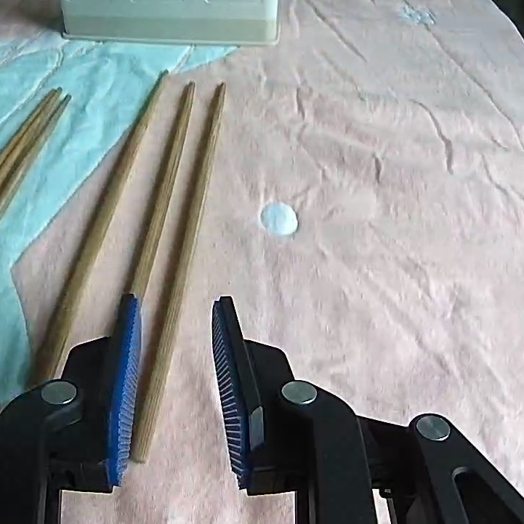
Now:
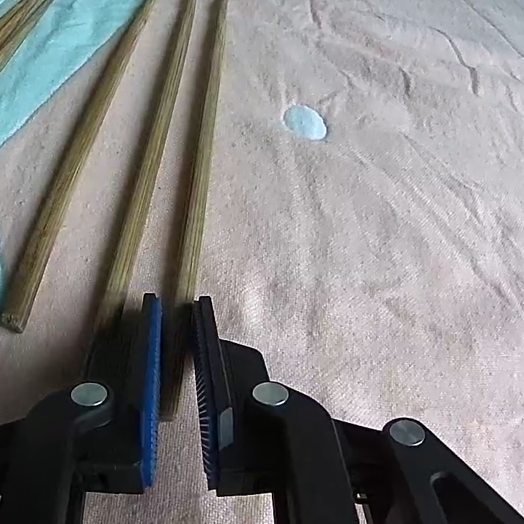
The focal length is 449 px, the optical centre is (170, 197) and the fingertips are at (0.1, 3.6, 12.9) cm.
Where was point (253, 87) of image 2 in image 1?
[236, 188]
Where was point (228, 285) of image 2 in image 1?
[199, 366]
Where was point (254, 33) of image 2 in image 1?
[242, 131]
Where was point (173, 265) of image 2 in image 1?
[153, 350]
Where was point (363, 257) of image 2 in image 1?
[314, 339]
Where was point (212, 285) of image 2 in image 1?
[187, 365]
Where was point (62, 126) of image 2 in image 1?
[76, 230]
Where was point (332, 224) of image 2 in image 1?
[290, 312]
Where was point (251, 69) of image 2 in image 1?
[235, 169]
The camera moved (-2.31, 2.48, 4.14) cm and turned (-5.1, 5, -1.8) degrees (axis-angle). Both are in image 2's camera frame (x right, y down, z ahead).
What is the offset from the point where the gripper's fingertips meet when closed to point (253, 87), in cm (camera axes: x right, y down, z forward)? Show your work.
In image 1: (236, 188)
Lens distortion: small
Without the rotation = (236, 188) rotated by (5.1, -5, 1.8) degrees = (197, 150)
Disparity in y = 150 - 87 = 63 px
Pixels from centre = 150 - 197 = -47 px
Depth = (focal length * move down - pixels from centre * move ahead) / disparity = (449 * 2.48 - (-47) * 4.14) / 63 = (1113.52 - (-194.58)) / 63 = 1308.1 / 63 = 20.8 cm
Right of the camera ~ 3.9 cm
Down from the camera ~ -5.3 cm
From the fingertips = (right, down, depth) - fingertips = (3.9, -5.3, 20.8) - (0.1, 3.6, 12.9) = (3.8, -8.9, 7.9) cm
If I closed now, would that point be between the fingertips? no
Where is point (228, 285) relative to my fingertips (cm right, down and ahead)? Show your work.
In image 1: (199, 366)
Lens distortion: small
Without the rotation = (199, 366) rotated by (5.1, -5, 1.8) degrees = (155, 322)
Disparity in x = 155 - 228 = -73 px
Pixels from centre = 155 - 170 = -15 px
Depth = (focal length * move right - pixels from centre * move ahead) / disparity = (449 * (-2.31) - (-15) * 4.14) / (-73) = (-1037.19 - (-62.1)) / (-73) = -975.09 / (-73) = 13.4 cm
Right of the camera = (x - centre x) * depth / focal length = (228 - 170) * 13.4 / 449 = 1.7 cm
Down from the camera = (y - centre y) * depth / focal length = (285 - 197) * 13.4 / 449 = 2.6 cm
From the fingertips = (right, down, depth) - fingertips = (1.7, 2.6, 13.4) - (0.1, 3.6, 12.9) = (1.6, -1.0, 0.5) cm
If I closed now, would that point be between the fingertips? maybe
